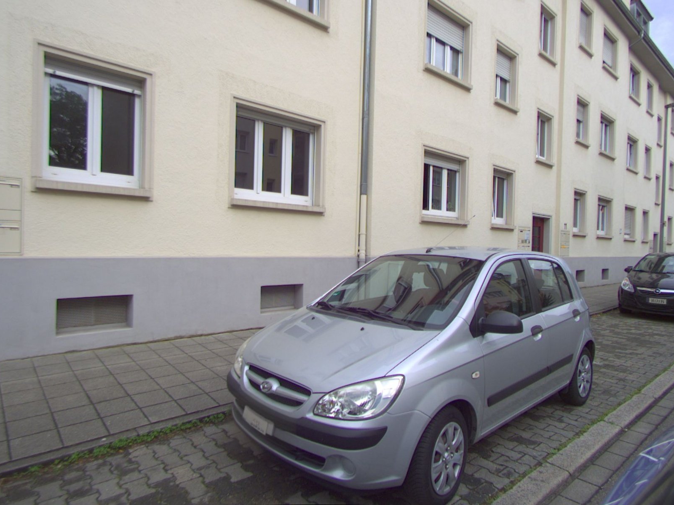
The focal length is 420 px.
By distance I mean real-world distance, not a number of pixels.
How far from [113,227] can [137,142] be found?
3.84ft

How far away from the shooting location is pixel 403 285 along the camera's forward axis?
452 centimetres

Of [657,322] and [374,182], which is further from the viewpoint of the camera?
[657,322]

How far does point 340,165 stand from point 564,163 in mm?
9604

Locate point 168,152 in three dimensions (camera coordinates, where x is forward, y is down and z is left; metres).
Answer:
(5.43, -1.28, 2.24)

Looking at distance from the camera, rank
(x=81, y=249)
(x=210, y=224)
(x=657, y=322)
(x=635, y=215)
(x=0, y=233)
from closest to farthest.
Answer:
(x=0, y=233)
(x=81, y=249)
(x=210, y=224)
(x=657, y=322)
(x=635, y=215)

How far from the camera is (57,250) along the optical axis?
15.1 ft

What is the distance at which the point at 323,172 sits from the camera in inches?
284

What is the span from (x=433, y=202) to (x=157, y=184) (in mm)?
7773

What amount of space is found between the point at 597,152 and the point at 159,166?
52.3 feet

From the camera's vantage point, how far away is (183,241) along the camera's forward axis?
560 cm

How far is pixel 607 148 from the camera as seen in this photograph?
17056 millimetres

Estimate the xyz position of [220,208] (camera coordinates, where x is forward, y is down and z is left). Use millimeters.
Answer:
(5975, -618, 1690)

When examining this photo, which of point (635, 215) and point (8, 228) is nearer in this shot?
point (8, 228)

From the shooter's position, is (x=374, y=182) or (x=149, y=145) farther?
(x=374, y=182)

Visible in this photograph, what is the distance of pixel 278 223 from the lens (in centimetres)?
665

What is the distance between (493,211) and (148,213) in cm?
839

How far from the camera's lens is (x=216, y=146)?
19.3 ft

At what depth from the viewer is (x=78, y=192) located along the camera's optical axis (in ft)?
15.6

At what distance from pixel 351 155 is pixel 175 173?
3.34 metres

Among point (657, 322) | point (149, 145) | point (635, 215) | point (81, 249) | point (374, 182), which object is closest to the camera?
point (81, 249)

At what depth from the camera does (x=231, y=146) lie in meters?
6.01

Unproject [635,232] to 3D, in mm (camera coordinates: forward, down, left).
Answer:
(20351, -891, -13983)
